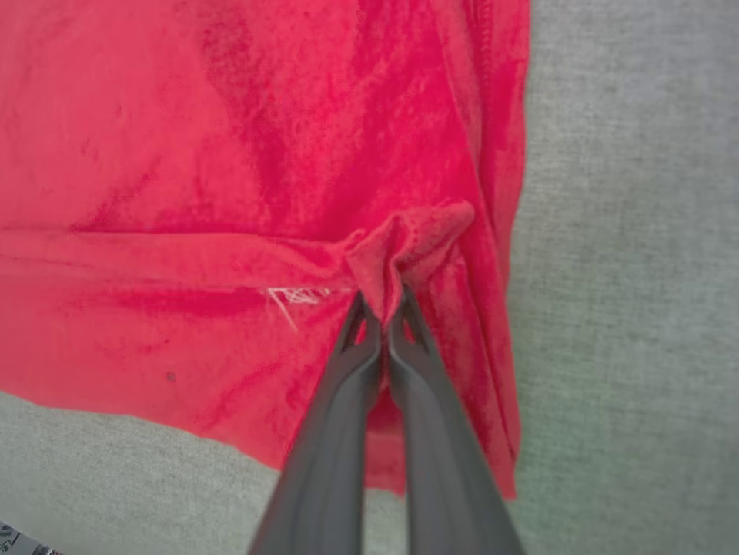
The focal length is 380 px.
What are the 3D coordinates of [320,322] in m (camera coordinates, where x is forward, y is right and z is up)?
(0.124, -0.016, -0.015)

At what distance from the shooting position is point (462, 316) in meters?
0.109

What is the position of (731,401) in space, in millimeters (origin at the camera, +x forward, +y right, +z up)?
(97, 99, -34)

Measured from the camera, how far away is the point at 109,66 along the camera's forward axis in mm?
148

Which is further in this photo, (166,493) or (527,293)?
(166,493)

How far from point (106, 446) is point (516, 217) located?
182 mm

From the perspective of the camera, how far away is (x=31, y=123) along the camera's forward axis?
0.160 meters

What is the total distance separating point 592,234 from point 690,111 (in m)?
0.043

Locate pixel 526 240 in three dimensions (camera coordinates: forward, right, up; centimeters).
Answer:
(10.9, 4.6, 1.1)

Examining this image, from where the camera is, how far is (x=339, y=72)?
121mm

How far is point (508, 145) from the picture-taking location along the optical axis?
0.108m

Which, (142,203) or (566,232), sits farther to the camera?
(142,203)

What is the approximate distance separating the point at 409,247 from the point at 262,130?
6.9 centimetres

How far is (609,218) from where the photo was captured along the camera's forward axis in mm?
104

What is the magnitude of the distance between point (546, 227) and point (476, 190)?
0.023 m

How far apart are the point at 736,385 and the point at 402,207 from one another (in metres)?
0.105

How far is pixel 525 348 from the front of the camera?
4.32 inches

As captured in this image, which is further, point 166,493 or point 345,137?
point 166,493

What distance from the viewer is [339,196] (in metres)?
0.121

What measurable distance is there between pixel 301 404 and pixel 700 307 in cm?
12.1

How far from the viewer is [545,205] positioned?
10.8cm
